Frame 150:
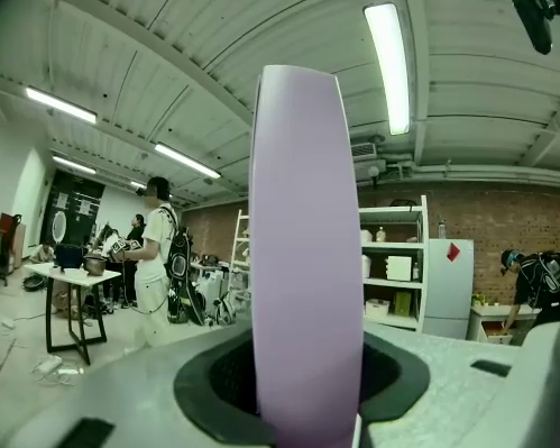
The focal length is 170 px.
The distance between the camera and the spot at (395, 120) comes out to 1.31m.
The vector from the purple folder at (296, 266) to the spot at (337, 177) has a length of 0.04m.
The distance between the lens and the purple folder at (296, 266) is 0.06m.
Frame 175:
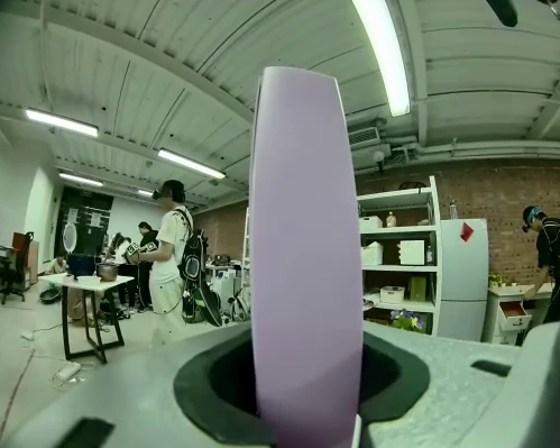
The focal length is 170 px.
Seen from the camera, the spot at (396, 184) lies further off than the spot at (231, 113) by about 0.33m.
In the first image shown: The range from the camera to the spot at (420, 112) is 1.28m.
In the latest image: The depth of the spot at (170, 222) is 1.19m.
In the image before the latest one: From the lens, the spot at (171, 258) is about 1.23m away.
